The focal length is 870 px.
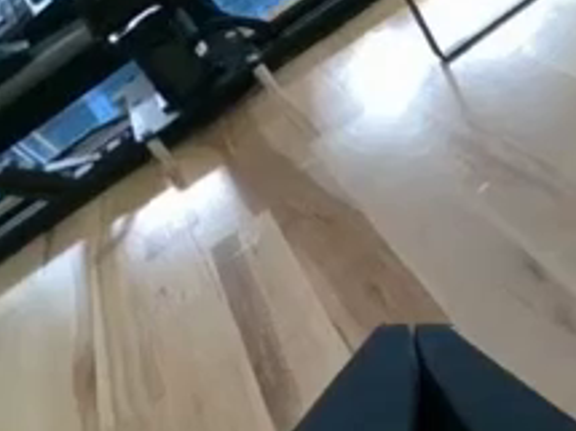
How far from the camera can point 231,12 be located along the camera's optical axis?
29.93 inches

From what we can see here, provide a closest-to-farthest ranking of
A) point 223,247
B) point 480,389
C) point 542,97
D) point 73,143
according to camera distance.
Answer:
point 480,389, point 542,97, point 223,247, point 73,143

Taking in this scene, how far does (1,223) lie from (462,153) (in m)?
0.473

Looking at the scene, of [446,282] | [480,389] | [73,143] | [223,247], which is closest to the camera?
[480,389]

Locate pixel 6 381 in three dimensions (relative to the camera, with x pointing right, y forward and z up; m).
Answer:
(-0.176, 0.558, -0.105)

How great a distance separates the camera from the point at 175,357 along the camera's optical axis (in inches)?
18.29

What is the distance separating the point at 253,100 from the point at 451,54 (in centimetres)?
20.3

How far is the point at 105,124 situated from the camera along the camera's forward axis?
85.4 centimetres

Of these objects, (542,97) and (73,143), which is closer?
(542,97)

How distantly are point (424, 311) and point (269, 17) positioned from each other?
492mm

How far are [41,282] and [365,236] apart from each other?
30.6 centimetres

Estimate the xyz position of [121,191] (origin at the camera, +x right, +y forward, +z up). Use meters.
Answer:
(-0.133, 0.715, 0.020)

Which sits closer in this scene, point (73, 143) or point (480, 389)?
point (480, 389)

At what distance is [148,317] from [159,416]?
98mm

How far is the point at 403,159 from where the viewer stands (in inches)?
19.49

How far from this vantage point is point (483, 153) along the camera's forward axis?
0.449m

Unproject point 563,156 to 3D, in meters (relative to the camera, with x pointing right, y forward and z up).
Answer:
(0.132, 0.408, 0.028)

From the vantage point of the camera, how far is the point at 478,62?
539 mm

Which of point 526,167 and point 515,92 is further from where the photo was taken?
point 515,92

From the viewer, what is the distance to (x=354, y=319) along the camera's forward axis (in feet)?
1.311

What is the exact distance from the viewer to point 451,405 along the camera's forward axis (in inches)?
3.22

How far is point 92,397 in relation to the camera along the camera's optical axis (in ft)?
1.578

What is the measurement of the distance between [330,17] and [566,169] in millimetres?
389
